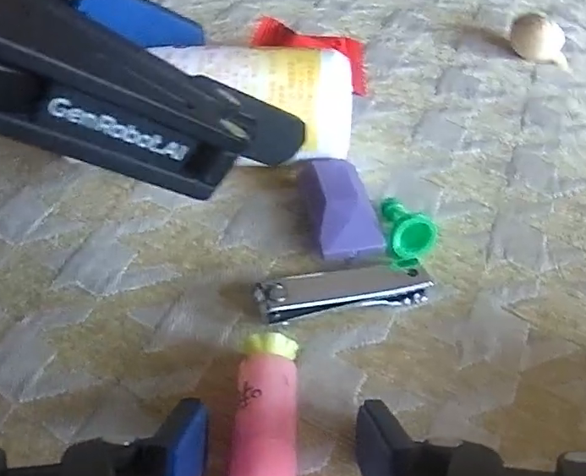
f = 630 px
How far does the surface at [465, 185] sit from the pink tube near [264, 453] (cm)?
Around 14.2 cm, point to point.
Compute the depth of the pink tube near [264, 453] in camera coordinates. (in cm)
Close to 14.8 cm.
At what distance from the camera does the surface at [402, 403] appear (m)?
Its depth is about 0.175 m.
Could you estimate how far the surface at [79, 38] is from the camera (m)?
Its depth is about 0.129 m.
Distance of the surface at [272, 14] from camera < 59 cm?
Yes.
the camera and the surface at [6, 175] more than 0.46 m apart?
No.
